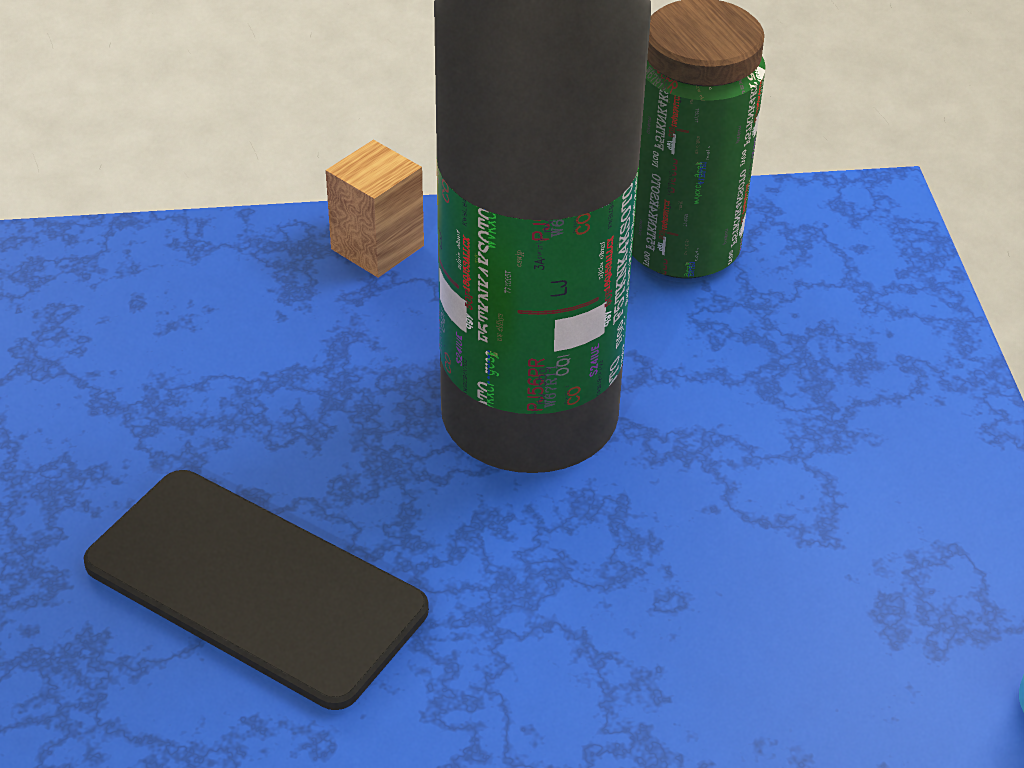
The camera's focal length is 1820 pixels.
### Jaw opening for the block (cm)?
Approximately 5.0cm

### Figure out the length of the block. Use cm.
Approximately 7.1cm

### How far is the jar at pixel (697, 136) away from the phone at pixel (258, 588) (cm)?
Approximately 30.9cm

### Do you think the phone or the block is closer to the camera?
The phone

